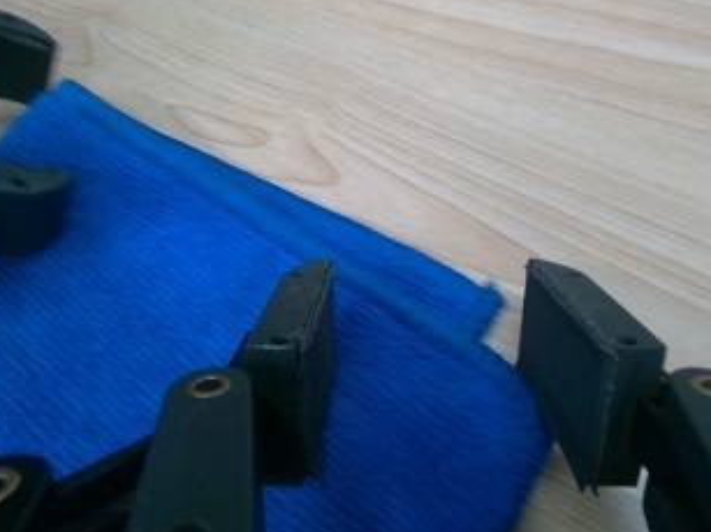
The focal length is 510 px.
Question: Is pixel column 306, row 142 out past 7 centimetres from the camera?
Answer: Yes

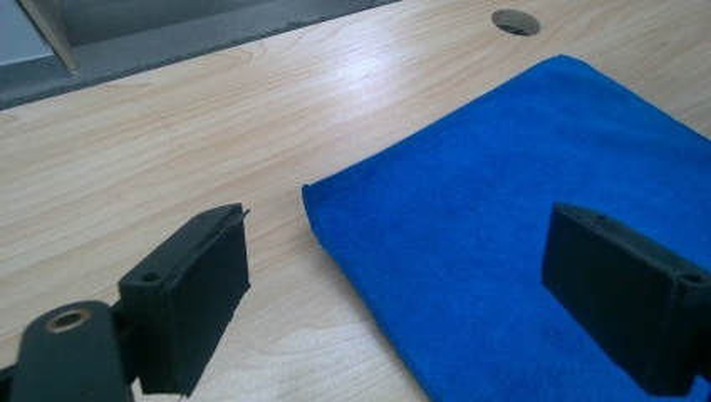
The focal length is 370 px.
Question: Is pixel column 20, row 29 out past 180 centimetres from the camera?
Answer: No

